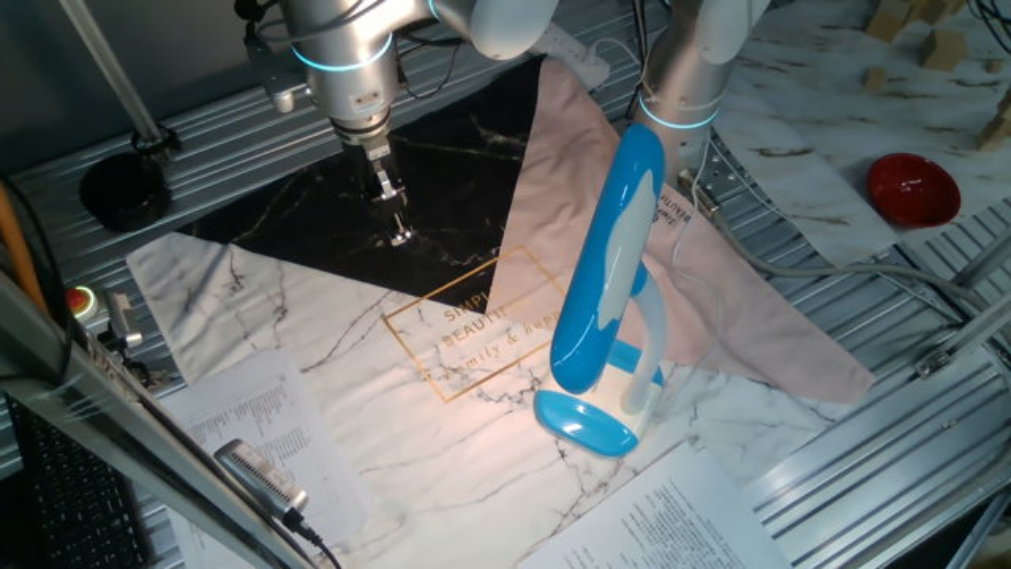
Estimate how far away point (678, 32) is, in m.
0.98
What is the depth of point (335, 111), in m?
0.76
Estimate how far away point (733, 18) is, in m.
0.92
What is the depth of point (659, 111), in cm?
109.7
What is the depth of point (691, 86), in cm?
103.4
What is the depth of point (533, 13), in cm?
66.0
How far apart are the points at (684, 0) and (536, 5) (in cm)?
35.7
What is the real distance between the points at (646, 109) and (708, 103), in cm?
9.4
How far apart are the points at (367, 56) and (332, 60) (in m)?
0.03
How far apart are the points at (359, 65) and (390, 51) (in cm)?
4.8
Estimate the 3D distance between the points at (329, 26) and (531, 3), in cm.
18.4
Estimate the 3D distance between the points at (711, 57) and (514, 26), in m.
0.44
